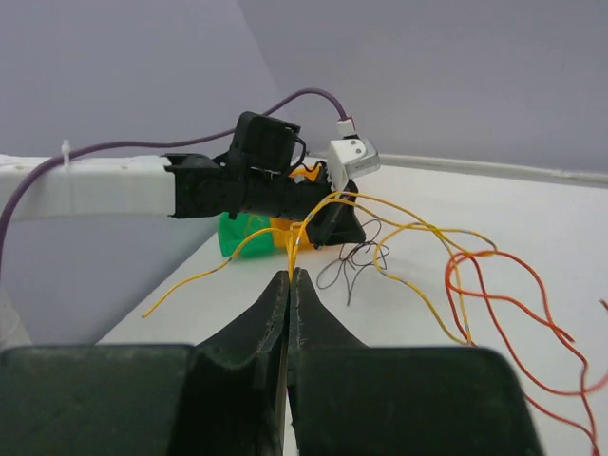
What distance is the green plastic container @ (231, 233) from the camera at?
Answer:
Estimated at 76.7 centimetres.
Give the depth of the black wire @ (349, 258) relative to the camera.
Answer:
Approximately 64.2 centimetres.
